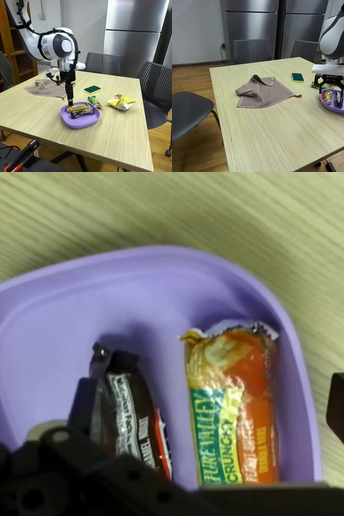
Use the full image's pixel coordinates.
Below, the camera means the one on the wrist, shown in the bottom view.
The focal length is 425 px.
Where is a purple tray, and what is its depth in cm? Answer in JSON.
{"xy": [38, 337], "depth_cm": 23.5}
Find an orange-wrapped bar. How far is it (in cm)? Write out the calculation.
Location: (232, 413)
Opposite edges: (190, 404), (273, 403)
Apparent size = sqrt((273 - 190)^2 + (404 - 403)^2) = 83 px
True size ≈ 3.7 cm
Distance = focal length * true size / apparent size = 425 * 3.7 / 83 = 18.9 cm
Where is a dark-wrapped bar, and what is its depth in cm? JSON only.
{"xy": [131, 413], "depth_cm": 20.5}
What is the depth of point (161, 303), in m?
0.21
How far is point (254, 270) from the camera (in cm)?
20.0
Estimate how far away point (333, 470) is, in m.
0.23
